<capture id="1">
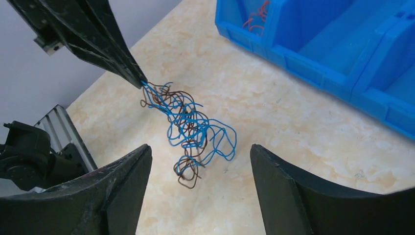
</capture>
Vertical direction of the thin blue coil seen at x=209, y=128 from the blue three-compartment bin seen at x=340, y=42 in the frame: down
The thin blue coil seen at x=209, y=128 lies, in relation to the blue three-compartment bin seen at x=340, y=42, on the left side of it in the image.
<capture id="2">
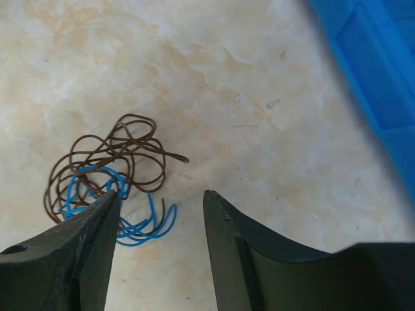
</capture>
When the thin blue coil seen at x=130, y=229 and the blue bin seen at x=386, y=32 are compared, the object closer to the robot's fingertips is the thin blue coil.
